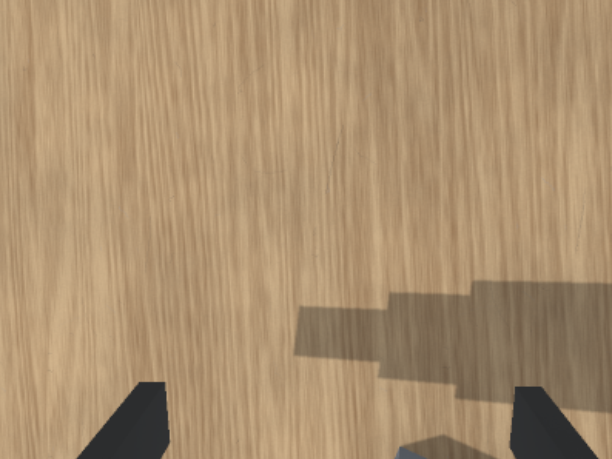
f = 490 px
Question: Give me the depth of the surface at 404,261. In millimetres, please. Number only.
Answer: 187

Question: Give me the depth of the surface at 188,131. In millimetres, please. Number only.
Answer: 208

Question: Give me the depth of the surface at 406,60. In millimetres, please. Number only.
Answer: 188

